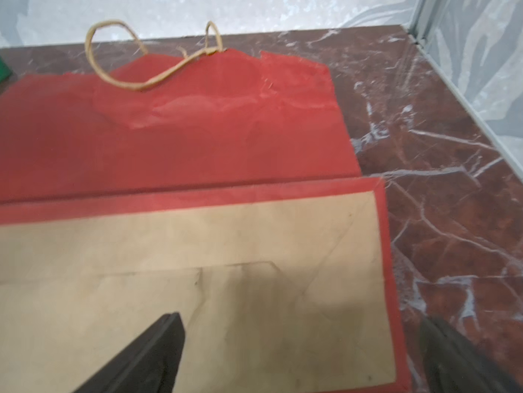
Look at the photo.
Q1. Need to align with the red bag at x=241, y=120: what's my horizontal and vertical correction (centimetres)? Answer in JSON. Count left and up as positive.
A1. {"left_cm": 5.4, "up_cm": 3.2}

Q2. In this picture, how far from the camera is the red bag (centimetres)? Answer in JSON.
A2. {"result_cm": 22.5}

